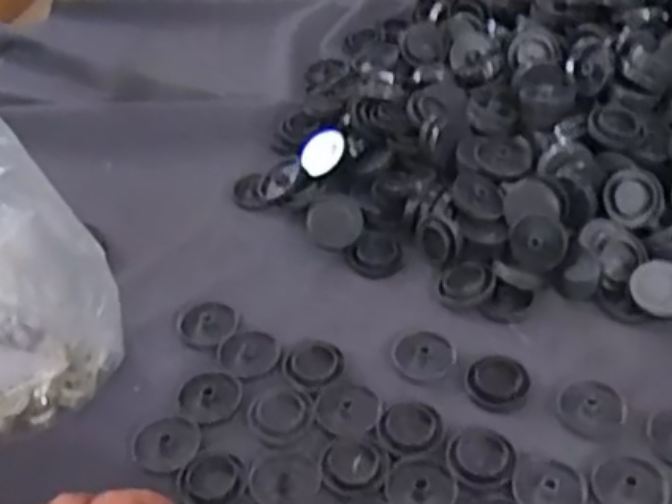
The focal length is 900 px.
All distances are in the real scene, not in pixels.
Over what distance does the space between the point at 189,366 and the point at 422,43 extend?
30.6cm

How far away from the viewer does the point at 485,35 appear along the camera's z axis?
0.635 metres

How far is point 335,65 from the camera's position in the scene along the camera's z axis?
717mm

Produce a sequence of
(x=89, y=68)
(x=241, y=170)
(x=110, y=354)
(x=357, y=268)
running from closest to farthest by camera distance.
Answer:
(x=110, y=354) → (x=357, y=268) → (x=241, y=170) → (x=89, y=68)

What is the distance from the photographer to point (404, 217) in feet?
1.814

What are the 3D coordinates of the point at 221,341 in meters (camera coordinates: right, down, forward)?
(-0.065, 0.050, 0.508)

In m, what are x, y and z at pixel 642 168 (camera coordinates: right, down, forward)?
(0.180, -0.049, 0.529)

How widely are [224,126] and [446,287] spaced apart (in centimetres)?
22.8

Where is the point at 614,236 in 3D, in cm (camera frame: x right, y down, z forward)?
(15.9, -0.9, 51.6)

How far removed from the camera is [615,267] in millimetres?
512

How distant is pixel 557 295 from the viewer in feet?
1.708

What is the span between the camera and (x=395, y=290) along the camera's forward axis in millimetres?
533

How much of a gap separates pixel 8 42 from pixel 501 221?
0.465 m

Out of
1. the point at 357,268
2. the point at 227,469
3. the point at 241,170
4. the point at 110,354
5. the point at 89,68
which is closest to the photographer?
the point at 227,469

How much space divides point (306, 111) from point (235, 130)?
0.188ft

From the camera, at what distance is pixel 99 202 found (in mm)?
611

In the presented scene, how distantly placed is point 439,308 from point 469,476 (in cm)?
11.4

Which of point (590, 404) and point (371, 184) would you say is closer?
point (590, 404)

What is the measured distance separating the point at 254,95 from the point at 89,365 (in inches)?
10.90

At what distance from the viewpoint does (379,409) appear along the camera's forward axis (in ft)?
1.513

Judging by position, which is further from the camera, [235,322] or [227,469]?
[235,322]

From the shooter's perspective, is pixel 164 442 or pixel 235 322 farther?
pixel 235 322

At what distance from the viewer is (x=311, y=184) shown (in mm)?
589
